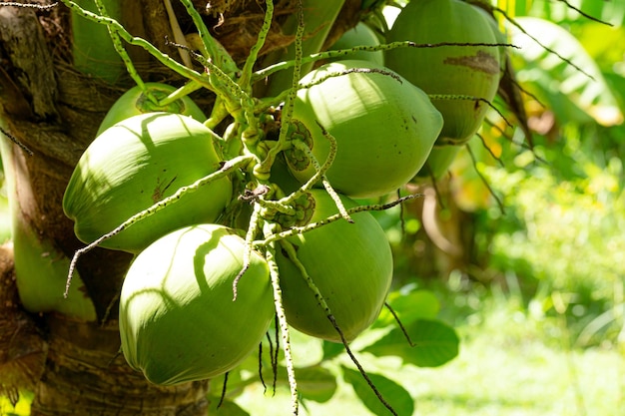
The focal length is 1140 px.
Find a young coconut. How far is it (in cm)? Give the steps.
Pixel: (145, 180)
Endpoints: (67, 213), (215, 150)
Size in pixels = √((215 − 67)² + (213 − 150)²) = 161 px
Real size ≈ 17.7 cm
Depth = focal length × real size ÷ size in pixels = 1140 × 17.7 ÷ 161 = 125.3 cm
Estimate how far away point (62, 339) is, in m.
1.43
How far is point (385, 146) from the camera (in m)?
1.27
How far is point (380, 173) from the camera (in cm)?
127.6
